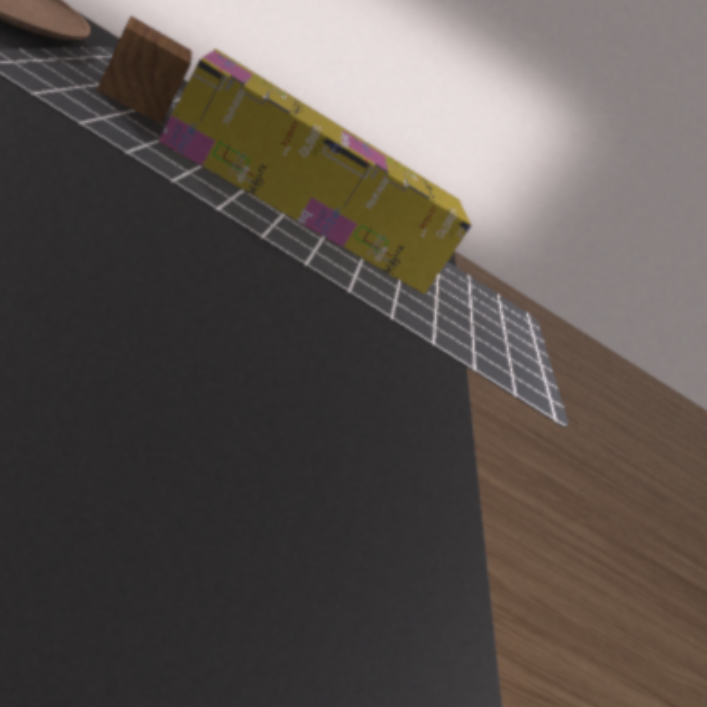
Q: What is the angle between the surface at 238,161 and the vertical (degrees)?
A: 0
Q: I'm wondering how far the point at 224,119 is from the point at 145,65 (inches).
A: 3
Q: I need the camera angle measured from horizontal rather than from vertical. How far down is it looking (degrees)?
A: 22
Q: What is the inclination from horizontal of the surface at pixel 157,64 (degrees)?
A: 90
